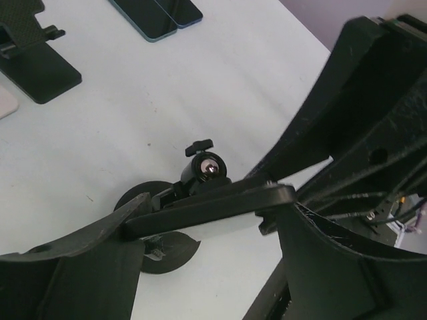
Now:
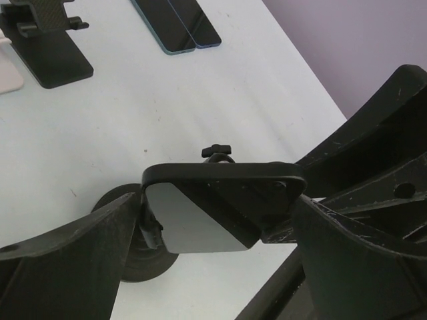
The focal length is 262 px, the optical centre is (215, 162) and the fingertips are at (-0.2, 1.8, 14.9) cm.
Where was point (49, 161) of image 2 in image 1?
[60, 173]
